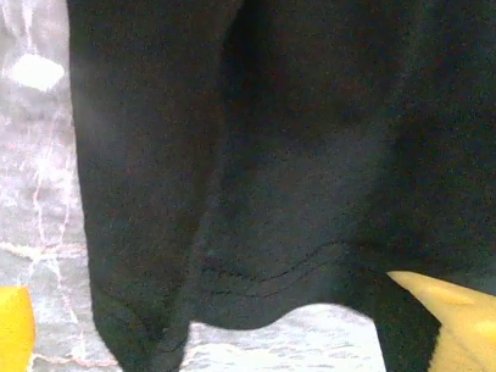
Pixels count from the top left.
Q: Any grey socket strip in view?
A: Nope.
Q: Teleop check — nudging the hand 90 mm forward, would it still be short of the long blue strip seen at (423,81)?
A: No long blue strip in view.
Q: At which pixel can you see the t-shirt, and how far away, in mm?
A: (300,71), 120 mm
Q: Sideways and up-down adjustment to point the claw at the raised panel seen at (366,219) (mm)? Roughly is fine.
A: Not in this picture.
